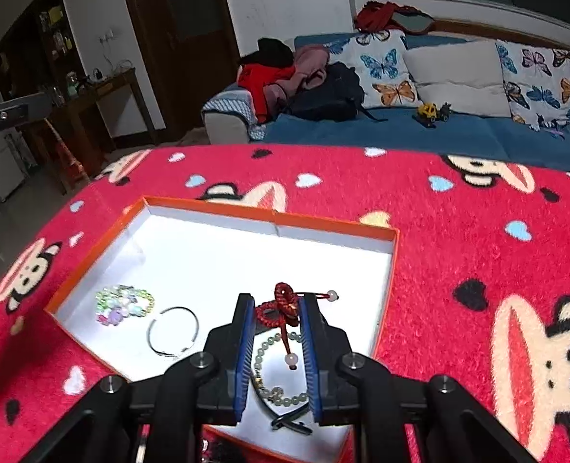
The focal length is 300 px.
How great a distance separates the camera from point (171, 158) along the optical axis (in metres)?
0.499

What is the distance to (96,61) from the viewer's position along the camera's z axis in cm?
202.1

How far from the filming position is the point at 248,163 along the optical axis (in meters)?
0.427

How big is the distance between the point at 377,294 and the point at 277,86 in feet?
4.294

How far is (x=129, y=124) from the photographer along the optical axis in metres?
2.450

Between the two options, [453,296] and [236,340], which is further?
[453,296]

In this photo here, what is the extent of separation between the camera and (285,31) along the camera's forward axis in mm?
1634

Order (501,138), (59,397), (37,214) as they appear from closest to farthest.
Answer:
(59,397) → (501,138) → (37,214)

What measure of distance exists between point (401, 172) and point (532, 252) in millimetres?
188

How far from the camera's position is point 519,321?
177mm

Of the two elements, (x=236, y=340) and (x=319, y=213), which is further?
(x=319, y=213)

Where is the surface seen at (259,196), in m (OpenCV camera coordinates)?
(-0.031, -0.042, 0.358)

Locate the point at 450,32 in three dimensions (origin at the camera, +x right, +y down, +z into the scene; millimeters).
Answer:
(1082, -1285, 1398)

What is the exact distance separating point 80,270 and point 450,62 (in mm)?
1738

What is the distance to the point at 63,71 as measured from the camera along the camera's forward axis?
2171 mm

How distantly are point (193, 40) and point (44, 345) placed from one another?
2.425 meters

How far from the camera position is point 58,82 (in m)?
1.964

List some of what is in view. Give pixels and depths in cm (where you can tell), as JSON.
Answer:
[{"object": "green bead bracelet", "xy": [275, 365]}, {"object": "red braided cord bracelet", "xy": [279, 310]}, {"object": "tray", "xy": [273, 220], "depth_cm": 28.7}, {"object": "silver bangle", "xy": [173, 331]}, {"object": "black band", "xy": [290, 422]}, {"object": "red monkey-print tablecloth", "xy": [497, 261], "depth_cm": 22.3}]
